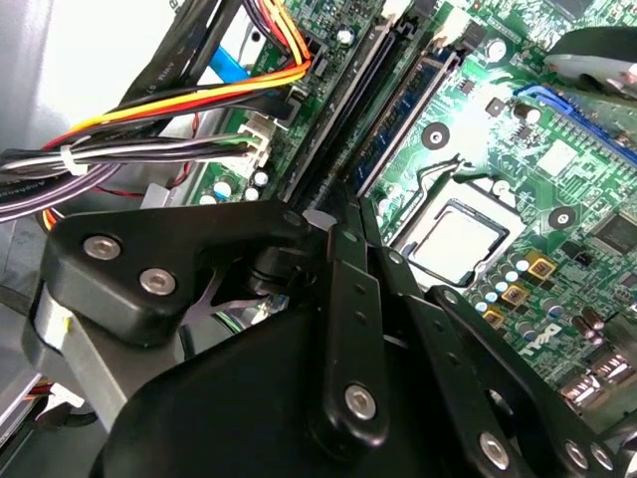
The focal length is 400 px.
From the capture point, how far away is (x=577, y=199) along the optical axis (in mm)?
181

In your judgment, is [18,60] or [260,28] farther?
[18,60]

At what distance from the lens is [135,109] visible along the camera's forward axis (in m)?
0.12

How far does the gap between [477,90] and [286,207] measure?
0.10 metres

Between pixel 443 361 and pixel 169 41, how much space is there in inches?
4.17

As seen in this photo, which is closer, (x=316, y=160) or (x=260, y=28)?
(x=260, y=28)

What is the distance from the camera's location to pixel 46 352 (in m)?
0.08

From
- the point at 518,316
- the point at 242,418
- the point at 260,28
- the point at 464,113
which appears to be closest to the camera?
the point at 242,418

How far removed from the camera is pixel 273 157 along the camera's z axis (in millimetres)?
171

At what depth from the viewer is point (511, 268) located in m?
0.19

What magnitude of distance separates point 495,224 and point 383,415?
14.5 cm

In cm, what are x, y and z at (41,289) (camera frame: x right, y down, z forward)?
(-5.2, 1.0, 7.4)

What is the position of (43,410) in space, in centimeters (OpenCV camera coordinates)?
(-11.8, 7.6, 16.8)

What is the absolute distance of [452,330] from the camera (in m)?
0.10

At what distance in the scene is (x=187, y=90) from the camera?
11.6 centimetres

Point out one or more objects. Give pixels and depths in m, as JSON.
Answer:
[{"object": "bluish-green stick", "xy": [408, 110], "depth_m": 0.141}, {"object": "motherboard", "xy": [558, 159], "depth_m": 0.172}, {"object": "processor socket", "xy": [454, 239], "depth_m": 0.186}]

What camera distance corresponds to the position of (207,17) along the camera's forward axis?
10.7 cm

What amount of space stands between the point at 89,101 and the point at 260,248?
0.445 ft
